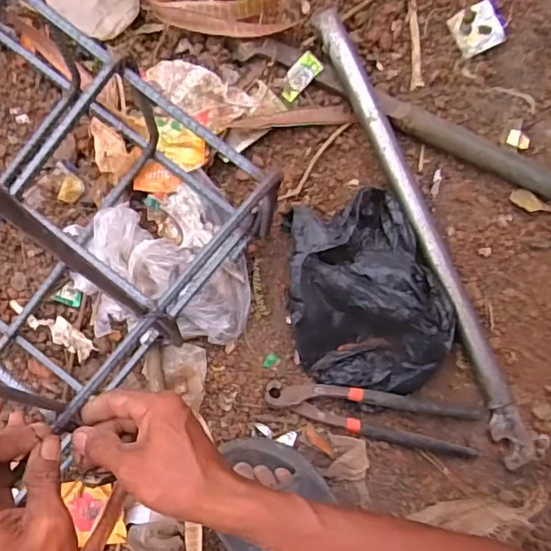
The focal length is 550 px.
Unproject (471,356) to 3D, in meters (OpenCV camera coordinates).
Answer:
(0.196, 0.090, 0.584)

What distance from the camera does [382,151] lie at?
603 millimetres

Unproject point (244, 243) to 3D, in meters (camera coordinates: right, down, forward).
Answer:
(-0.035, -0.026, 0.571)

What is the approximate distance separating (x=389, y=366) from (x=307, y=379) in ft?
0.278

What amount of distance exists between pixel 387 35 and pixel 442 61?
0.219 ft

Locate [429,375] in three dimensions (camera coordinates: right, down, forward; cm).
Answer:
(15.4, 10.9, 57.9)

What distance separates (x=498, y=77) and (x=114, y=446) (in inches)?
22.78

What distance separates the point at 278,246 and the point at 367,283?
0.355 feet

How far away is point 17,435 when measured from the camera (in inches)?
13.30

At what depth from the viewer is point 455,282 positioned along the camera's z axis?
1.928 ft

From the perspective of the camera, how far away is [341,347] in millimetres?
583

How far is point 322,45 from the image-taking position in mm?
648

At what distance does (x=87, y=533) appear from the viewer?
1.660 feet

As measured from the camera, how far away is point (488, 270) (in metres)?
0.622

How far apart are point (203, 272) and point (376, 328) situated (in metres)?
0.189

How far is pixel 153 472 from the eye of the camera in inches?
13.15

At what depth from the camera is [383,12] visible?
66.5 cm

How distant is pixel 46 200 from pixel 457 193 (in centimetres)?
43.9
